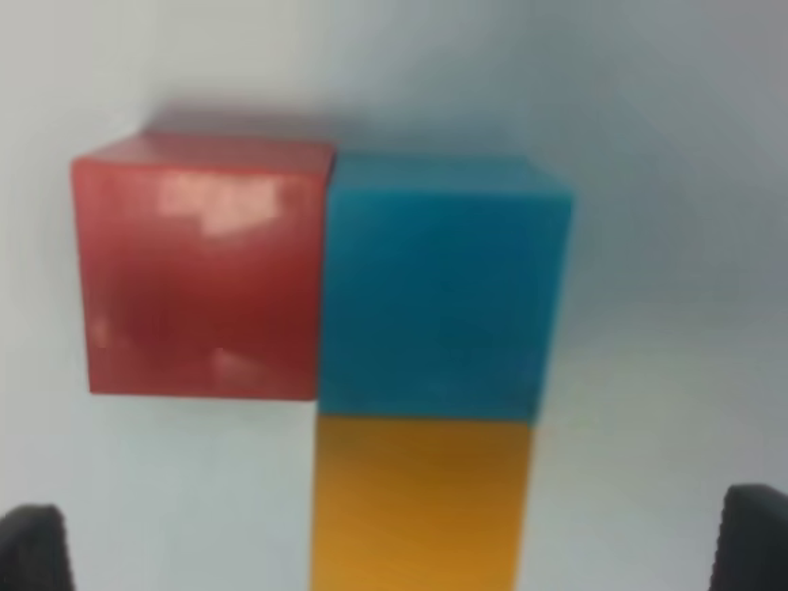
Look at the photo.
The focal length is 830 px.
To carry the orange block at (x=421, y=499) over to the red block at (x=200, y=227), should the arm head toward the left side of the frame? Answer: yes
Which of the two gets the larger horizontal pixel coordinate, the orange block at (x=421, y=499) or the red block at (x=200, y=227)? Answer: the orange block
